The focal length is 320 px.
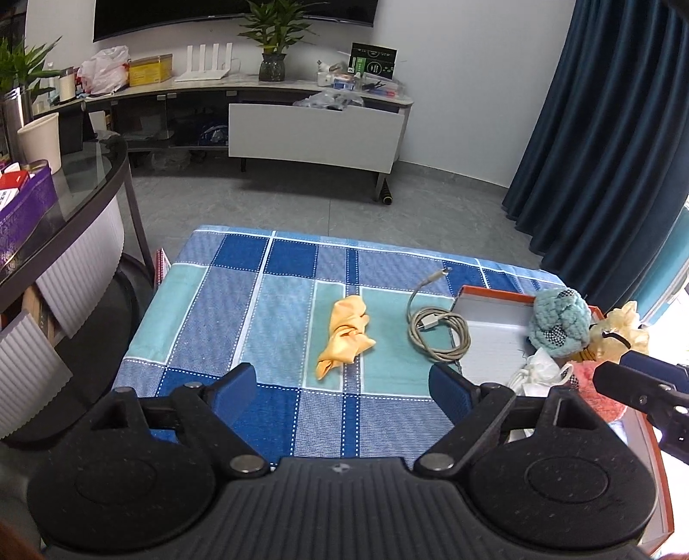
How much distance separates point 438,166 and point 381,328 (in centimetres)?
140.7

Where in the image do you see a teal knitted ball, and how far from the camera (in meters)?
(559, 321), 0.264 meters

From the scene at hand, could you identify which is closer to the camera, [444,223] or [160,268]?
[160,268]

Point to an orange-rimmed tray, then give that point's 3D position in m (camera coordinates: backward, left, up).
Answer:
[491, 297], at (-0.301, -0.146, -0.001)

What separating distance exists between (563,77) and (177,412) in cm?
153.6

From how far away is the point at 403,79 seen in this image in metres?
1.143

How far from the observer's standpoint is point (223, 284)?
30.7 centimetres

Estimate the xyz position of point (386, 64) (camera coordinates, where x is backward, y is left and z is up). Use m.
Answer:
(-1.037, -0.159, 0.925)

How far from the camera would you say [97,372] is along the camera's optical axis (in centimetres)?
51.4

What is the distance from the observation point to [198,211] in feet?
3.313

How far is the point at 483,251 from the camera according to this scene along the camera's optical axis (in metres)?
1.142

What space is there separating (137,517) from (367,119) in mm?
1072

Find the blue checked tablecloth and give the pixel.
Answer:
(241, 302)

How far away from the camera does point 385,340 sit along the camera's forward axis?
29.1 cm

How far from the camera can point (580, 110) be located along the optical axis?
2.786 ft

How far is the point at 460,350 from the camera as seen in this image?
285 millimetres

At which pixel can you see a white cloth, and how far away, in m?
[538,371], 0.248 m

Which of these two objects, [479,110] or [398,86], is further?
[479,110]

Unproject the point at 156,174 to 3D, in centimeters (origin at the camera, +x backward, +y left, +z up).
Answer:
(-113.5, 80.8, 52.1)

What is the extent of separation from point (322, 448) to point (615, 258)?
109.4 cm

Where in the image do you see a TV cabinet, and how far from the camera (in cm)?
(315, 129), 93.5 cm

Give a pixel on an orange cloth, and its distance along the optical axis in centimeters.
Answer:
[346,334], 26.5 centimeters

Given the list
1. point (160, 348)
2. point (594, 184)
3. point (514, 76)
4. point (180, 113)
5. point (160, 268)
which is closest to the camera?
point (160, 348)
